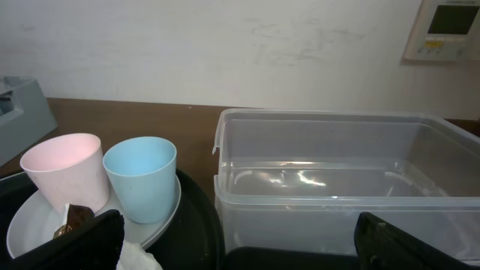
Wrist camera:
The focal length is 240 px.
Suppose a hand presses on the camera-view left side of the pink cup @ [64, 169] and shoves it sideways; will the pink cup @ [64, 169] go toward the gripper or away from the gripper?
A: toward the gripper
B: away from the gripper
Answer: A: toward the gripper
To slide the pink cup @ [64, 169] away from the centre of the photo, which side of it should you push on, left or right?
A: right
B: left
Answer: A: right
